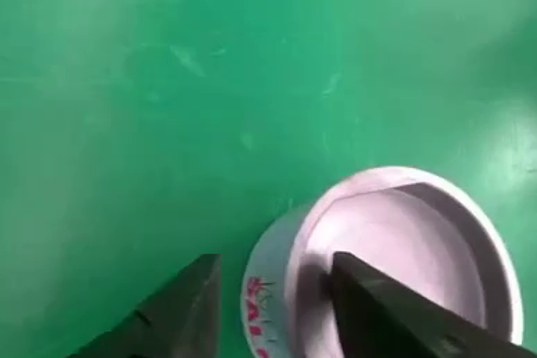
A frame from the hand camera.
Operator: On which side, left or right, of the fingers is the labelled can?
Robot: right
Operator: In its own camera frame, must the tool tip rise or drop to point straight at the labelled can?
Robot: up
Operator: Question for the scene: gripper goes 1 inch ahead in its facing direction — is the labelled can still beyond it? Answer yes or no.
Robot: no
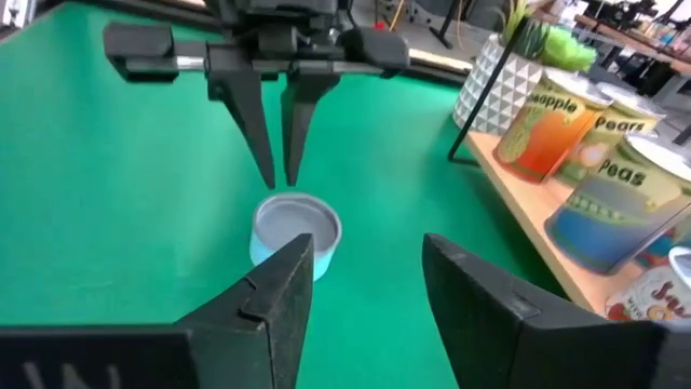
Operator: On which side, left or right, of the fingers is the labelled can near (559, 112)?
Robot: right
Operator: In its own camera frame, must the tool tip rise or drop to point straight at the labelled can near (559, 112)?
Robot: up
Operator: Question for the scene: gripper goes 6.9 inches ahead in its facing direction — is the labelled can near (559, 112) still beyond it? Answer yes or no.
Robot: yes
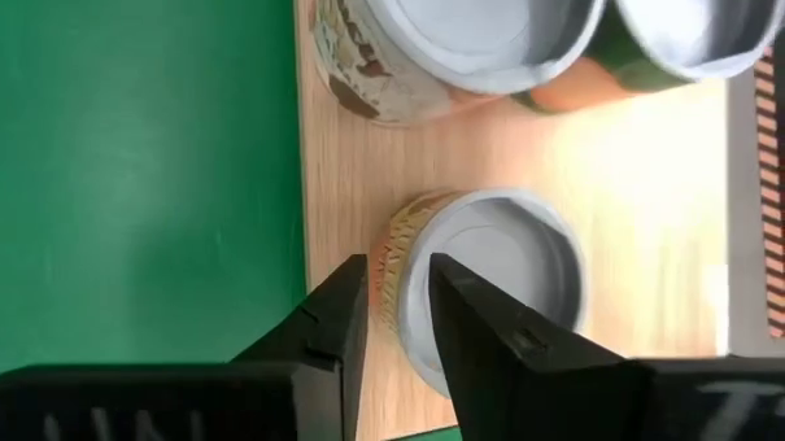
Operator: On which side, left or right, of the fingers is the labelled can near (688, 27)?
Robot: right
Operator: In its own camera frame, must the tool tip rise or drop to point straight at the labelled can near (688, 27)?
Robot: up
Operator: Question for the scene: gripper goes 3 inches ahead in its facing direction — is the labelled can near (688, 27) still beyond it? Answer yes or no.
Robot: no
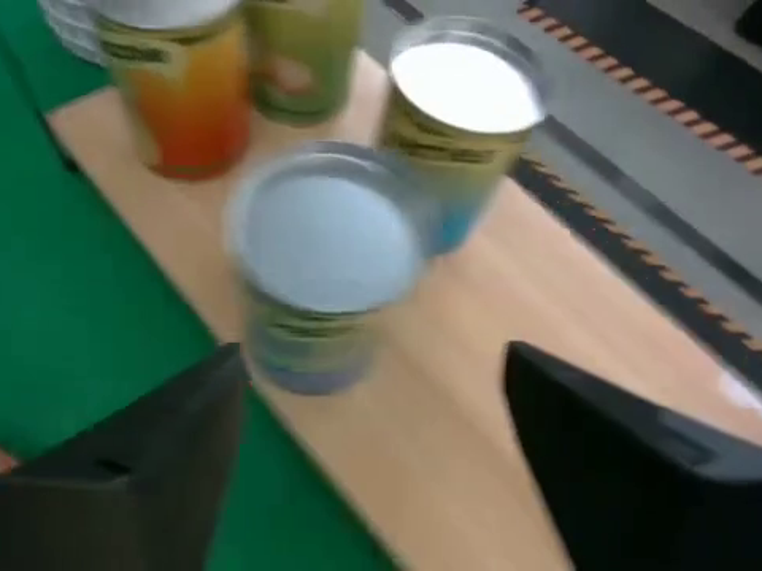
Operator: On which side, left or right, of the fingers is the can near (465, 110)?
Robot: right
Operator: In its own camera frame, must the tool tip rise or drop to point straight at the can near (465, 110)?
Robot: up
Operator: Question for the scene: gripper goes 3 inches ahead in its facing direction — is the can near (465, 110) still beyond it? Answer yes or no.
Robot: yes
